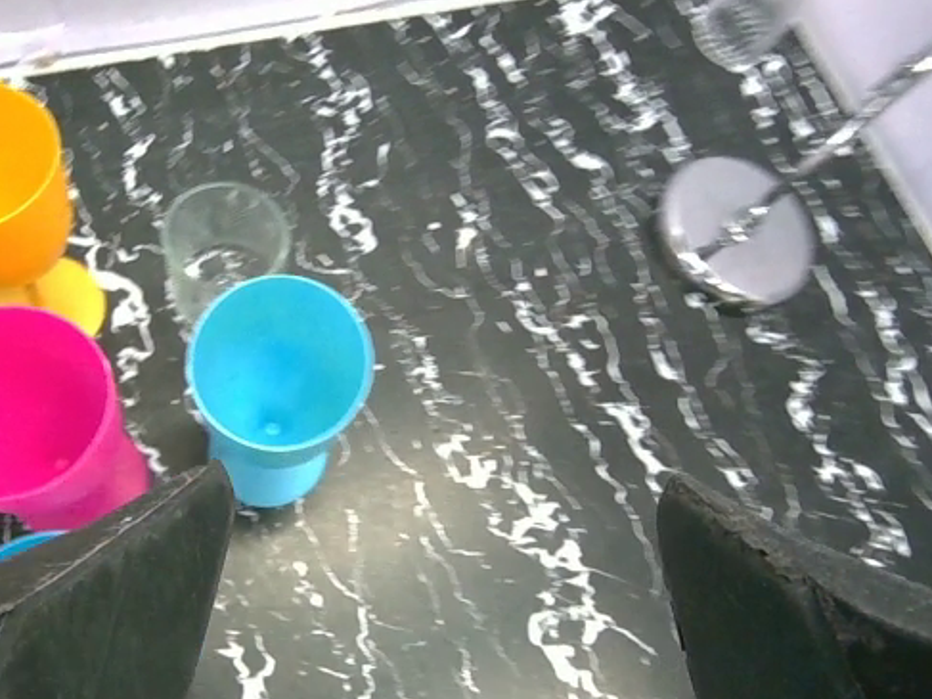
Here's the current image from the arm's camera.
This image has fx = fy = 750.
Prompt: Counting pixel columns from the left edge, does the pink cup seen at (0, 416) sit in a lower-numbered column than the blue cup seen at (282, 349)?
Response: yes

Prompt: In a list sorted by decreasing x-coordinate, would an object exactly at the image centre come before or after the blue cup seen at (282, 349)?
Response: before

